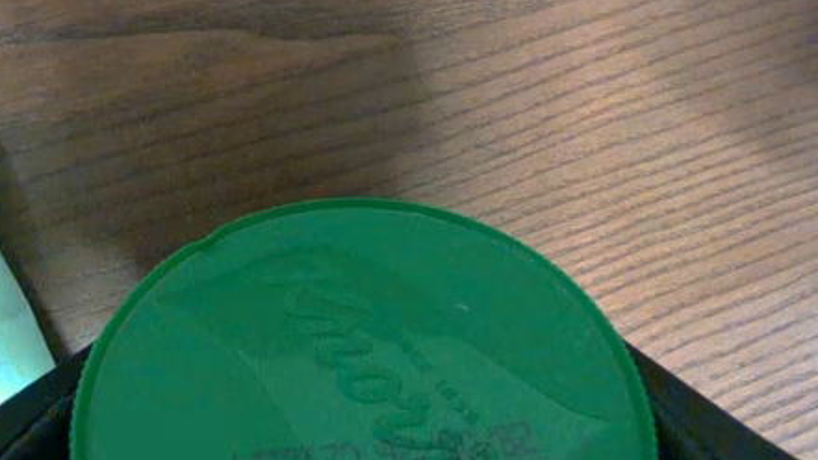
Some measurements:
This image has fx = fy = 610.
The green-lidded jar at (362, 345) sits 0.068 metres from the camera.
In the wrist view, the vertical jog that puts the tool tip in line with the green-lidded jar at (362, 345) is 0.022 metres up.
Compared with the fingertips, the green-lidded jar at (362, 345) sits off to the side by 0.003 metres right.
